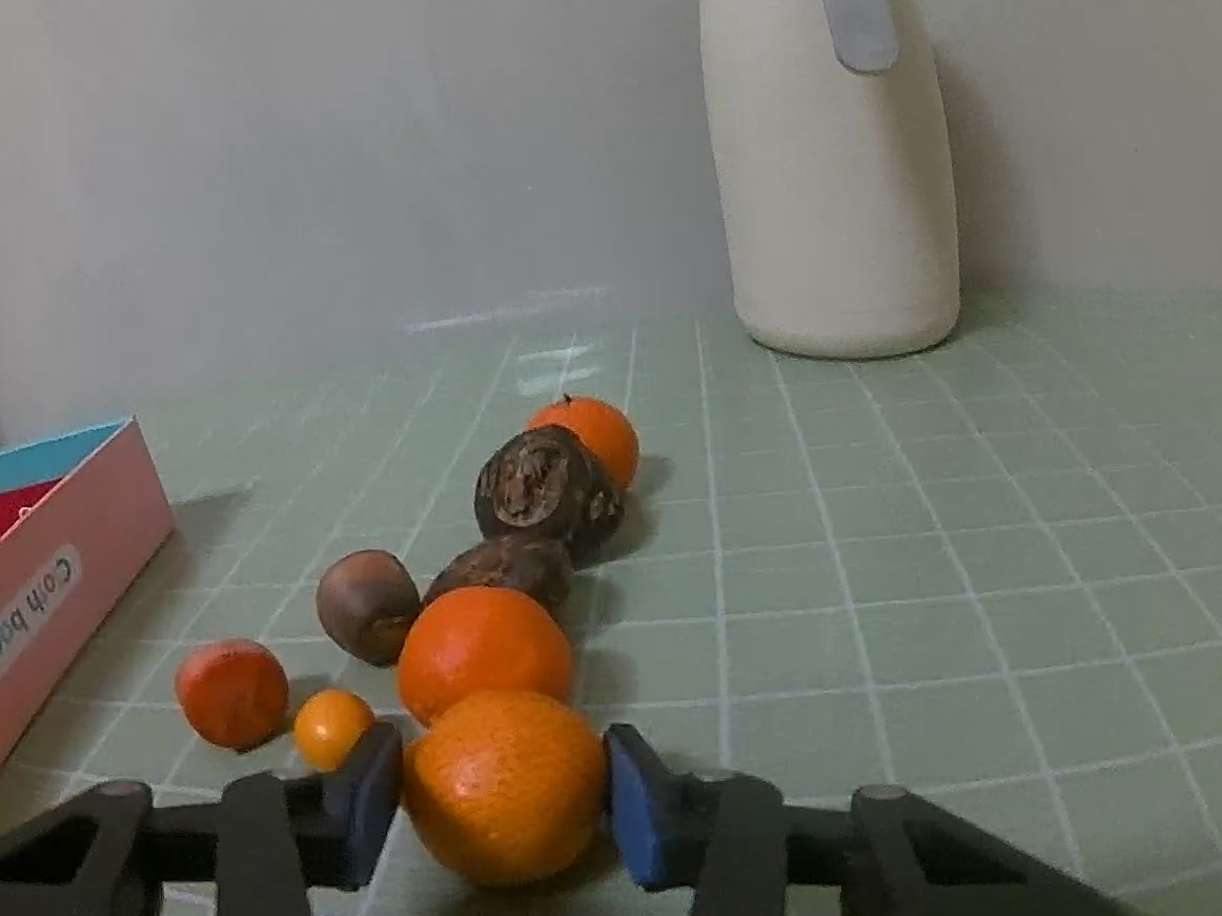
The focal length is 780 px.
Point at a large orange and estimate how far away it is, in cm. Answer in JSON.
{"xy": [507, 778], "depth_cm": 12.2}
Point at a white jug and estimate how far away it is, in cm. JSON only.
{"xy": [828, 133], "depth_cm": 28.8}
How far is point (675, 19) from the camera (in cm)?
38.0
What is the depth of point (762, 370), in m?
0.360
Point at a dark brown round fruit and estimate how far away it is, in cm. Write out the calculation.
Position in the image: (366, 593)
Edge pixels: (343, 650), (389, 554)
Size in the image = sqrt((389 - 343)^2 + (650 - 554)^2) = 106 px
Physical size: about 3.0 cm
Depth = focal length * physical size / size in the image = 780 * 3.0 / 106 = 22.1 cm
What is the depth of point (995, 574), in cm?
19.1
